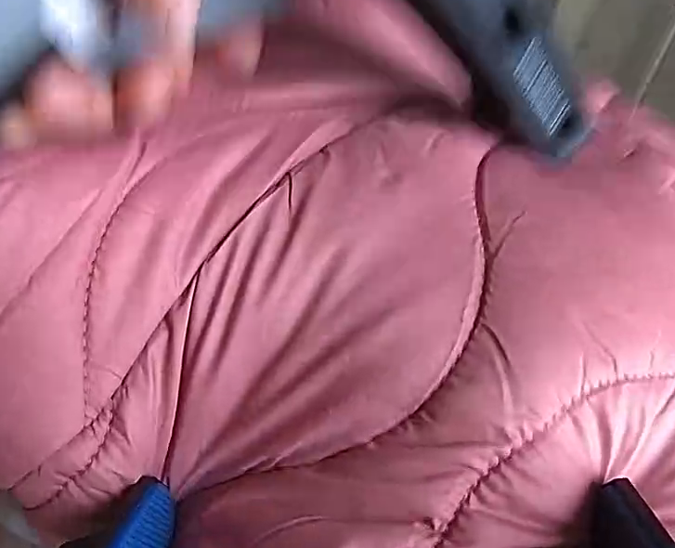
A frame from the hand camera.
Which of the spot at pixel (252, 412) or the spot at pixel (659, 70) is the shorter distance from the camera?

spot at pixel (252, 412)

how far between the spot at pixel (252, 412) and the spot at pixel (616, 440)
In mm, please. Digits only.

75

Please report the distance between the lens and the spot at pixel (555, 101). In mm, please. Digits only.

124

Say the depth of the spot at pixel (279, 424). In mm, please. Digits only.

108

Say the depth of the spot at pixel (616, 440). In mm, please. Digits only.

104

